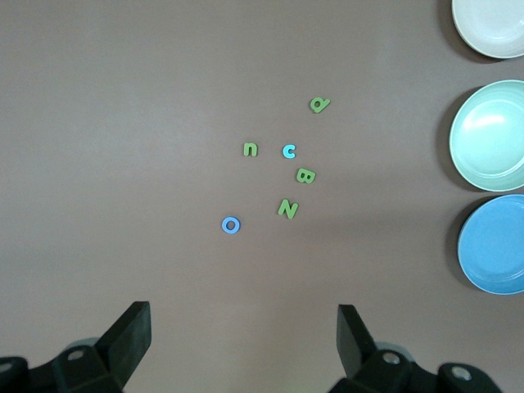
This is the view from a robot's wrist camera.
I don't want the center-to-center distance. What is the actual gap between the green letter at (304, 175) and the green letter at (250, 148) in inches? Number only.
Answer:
3.3
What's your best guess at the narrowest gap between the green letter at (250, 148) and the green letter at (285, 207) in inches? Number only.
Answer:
3.8
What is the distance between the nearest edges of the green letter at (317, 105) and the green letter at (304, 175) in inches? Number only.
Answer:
4.0
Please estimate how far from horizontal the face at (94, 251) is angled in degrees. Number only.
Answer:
0
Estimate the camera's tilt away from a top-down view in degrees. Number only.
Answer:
8
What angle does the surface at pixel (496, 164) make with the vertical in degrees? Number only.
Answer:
89
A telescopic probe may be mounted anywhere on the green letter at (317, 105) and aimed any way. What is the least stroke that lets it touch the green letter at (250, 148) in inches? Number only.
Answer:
4.7
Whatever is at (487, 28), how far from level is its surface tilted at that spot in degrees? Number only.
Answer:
3
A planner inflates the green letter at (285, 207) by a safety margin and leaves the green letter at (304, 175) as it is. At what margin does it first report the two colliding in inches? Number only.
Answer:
1.6
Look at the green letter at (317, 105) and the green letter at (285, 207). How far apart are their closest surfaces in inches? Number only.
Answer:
6.5
